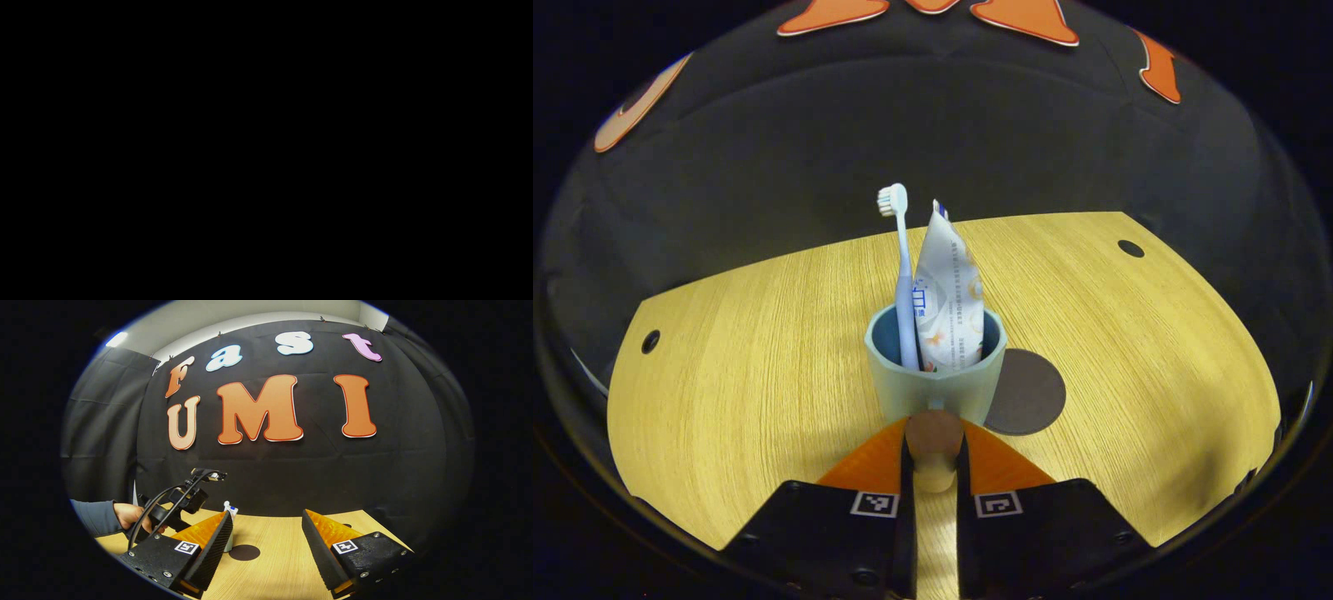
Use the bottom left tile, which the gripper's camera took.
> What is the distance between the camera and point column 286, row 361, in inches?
about 19.7 in
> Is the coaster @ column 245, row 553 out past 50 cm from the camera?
no
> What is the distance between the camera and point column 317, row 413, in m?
about 0.476 m
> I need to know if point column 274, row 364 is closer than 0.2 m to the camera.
no
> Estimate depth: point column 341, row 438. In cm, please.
about 46.1 cm
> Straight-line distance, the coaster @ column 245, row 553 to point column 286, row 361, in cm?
about 82.4 cm
